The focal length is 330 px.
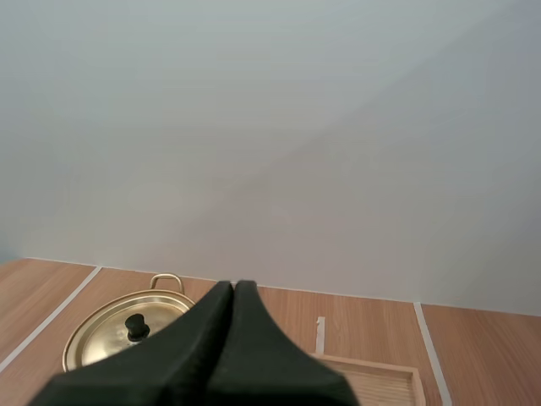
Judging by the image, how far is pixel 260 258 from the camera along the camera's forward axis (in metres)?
0.58

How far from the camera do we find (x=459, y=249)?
0.51 m

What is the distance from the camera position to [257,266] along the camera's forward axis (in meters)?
0.59

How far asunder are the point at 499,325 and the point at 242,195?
0.47 m

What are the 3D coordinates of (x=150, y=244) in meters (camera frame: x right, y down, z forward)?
(-0.231, 0.071, 0.616)

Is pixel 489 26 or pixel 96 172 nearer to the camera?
pixel 489 26

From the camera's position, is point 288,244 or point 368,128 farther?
point 288,244

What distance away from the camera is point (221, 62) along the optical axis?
0.44 meters

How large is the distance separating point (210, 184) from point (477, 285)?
0.47 meters

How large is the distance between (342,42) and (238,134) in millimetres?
187

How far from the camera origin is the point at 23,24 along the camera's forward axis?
462 mm

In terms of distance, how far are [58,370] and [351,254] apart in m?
0.47

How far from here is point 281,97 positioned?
452 mm

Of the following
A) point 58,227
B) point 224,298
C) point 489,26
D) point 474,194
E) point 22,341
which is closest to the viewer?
point 224,298

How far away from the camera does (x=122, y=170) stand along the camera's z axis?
1.805 feet

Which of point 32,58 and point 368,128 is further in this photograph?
point 32,58

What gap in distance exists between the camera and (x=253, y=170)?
1.671 feet

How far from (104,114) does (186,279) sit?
32.5cm

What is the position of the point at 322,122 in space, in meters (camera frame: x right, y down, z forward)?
(0.070, -0.118, 0.458)

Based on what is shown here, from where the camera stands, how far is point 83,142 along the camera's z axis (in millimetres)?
537

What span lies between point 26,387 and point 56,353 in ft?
0.17

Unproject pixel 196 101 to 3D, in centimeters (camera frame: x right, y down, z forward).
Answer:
(-11.0, -15.2, 47.5)

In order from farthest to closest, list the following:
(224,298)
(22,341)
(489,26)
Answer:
(22,341)
(489,26)
(224,298)
